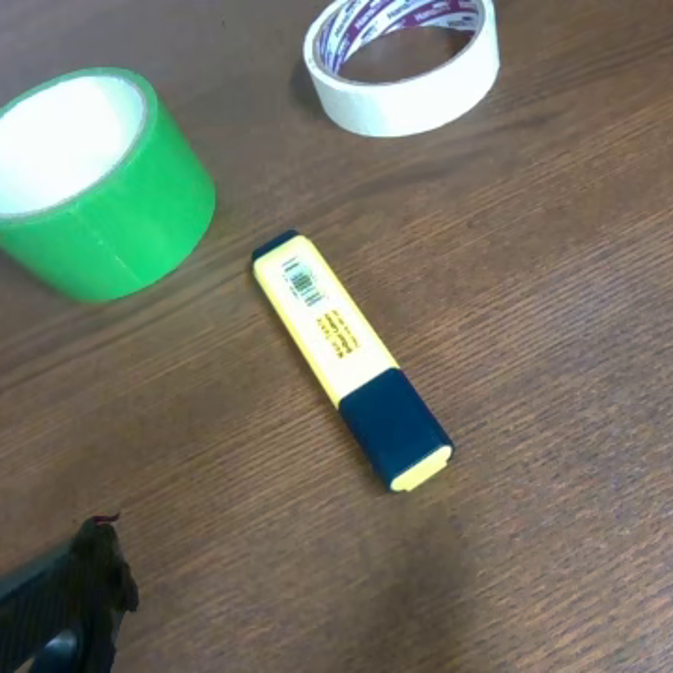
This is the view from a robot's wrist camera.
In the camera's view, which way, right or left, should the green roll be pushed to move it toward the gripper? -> right
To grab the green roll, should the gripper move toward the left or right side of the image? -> left
